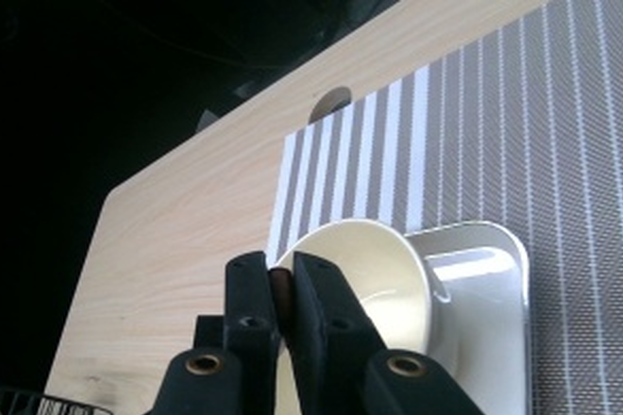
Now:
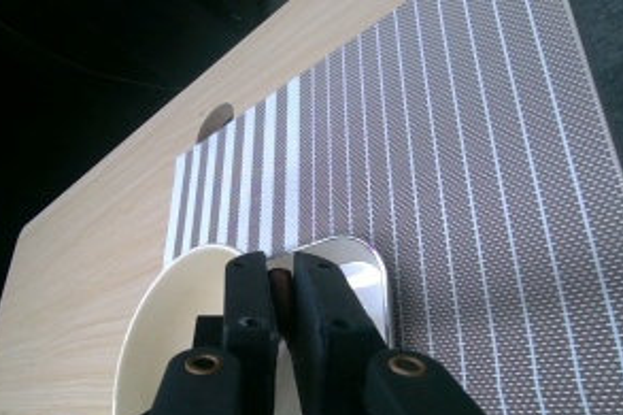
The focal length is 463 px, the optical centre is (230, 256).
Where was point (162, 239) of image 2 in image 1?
[268, 212]
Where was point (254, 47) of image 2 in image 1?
[376, 33]
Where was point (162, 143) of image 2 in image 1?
[269, 121]
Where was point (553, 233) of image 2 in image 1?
out of view
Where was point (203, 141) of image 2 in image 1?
[316, 122]
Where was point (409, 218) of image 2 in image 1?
[548, 210]
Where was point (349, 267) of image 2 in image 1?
[474, 252]
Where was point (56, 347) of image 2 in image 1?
[148, 305]
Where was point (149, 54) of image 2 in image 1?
[229, 29]
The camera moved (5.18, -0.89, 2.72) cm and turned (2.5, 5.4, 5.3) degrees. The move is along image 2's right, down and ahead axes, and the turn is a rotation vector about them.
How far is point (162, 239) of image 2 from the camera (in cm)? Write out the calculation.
In image 1: (268, 212)
Lens distortion: small
Without the rotation = (268, 212) rotated by (-2.5, -5.4, -5.3) degrees = (221, 231)
Parallax in x = 221 - 162 = 59 px
Pixels from centre = 221 - 230 = -9 px
Depth = (focal length * move right - pixels from centre * move ahead) / parallax = (463 * 5.18 - (-9) * 2.72) / 59 = (2398.34 - (-24.48)) / 59 = 2422.82 / 59 = 41.1 cm
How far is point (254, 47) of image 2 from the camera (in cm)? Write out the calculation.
In image 1: (376, 33)
Lens distortion: small
Without the rotation = (376, 33) rotated by (-2.5, -5.4, -5.3) degrees = (308, 52)
Parallax in x = 308 - 254 = 54 px
Pixels from centre = 308 - 230 = 78 px
Depth = (focal length * move right - pixels from centre * move ahead) / parallax = (463 * 5.18 - 78 * 2.72) / 54 = (2398.34 - 212.16) / 54 = 2186.18 / 54 = 40.5 cm
